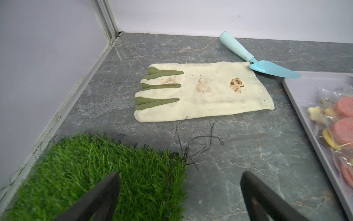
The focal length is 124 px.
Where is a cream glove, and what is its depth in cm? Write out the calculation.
Location: (200, 89)
Edges: (135, 93), (265, 89)
Apparent size = √((265 - 135)² + (93 - 89)²) = 130 px
Actual size ≈ 25.7 cm
Distance from the camera = focal length × actual size / apparent size = 124 × 25.7 / 130 = 24.5 cm
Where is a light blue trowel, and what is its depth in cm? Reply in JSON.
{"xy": [268, 66], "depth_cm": 28.7}
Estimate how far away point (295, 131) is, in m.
0.207
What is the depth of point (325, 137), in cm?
18.3
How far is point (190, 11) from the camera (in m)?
0.374
